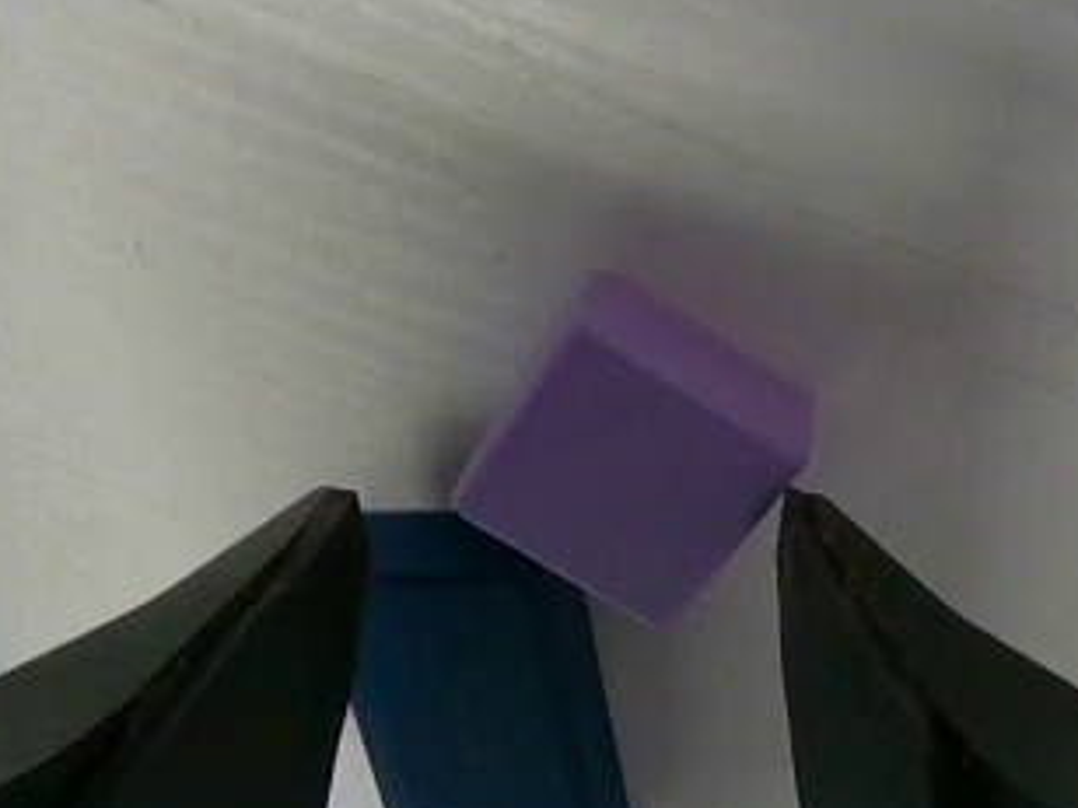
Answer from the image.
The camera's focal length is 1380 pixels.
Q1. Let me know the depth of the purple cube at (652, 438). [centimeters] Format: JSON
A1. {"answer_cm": 14.7}

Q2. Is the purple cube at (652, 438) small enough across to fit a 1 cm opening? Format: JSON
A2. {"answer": false}

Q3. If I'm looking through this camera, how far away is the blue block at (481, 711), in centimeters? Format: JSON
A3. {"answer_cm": 17.1}

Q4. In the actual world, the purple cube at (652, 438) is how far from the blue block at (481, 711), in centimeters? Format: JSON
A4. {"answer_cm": 4.7}

